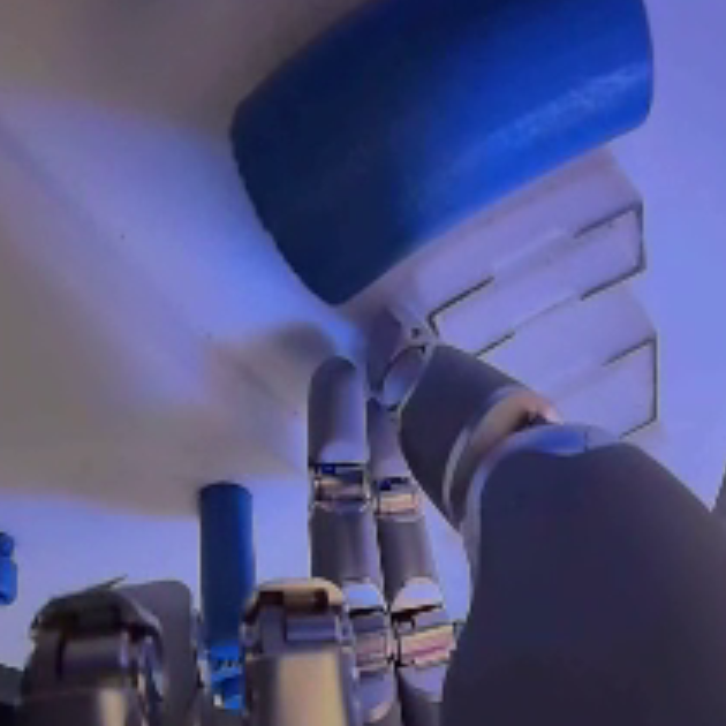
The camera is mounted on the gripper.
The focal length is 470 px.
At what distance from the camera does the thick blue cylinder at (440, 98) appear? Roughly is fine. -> 61 mm, roughly.
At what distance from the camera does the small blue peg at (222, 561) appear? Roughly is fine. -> 119 mm, roughly.
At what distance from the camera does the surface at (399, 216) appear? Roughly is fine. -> 69 mm, roughly.
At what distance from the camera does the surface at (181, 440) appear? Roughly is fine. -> 124 mm, roughly.
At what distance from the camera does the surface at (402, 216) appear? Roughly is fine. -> 69 mm, roughly.
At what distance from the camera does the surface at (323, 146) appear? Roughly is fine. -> 65 mm, roughly.
